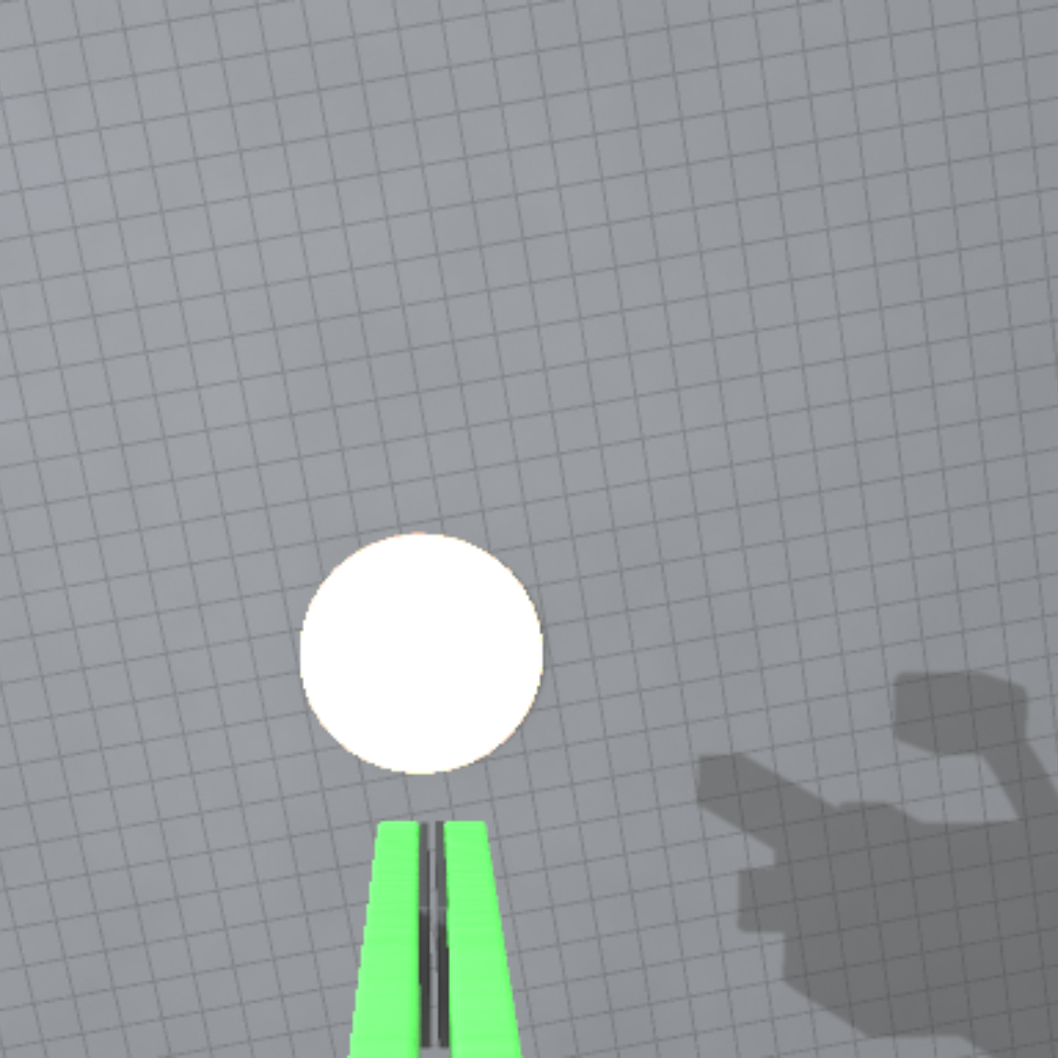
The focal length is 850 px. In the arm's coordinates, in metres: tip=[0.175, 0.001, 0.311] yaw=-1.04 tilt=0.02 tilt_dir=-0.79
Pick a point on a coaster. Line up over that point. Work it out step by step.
Coaster: pixel (420, 654)
Going straight down, the gripper lands at: (419, 615)
Offset right in the picture ≈ 0.001 m
Offset up in the picture ≈ -0.017 m
Picture right, in the arm's axes = (cos(yaw), sin(yaw)) = (cos(-1.04), sin(-1.04)) = (0.506, -0.862)
Picture up, in the arm's axes = (-sin(yaw), cos(yaw)) = (0.862, 0.506)
Move = offset right × picture right + offset up × picture up = 0.001 × (0.506, -0.862) + (-0.017) × (0.862, 0.506) = (-0.014, -0.009) m
New position = tip + move = (0.175, 0.001) + (-0.014, -0.009) = (0.161, -0.008) m
Distance to move = √((-0.014)² + (-0.009)²) = 0.017 m
Already lined up (within 0.02 m)? 0.017 < 0.02, so yes
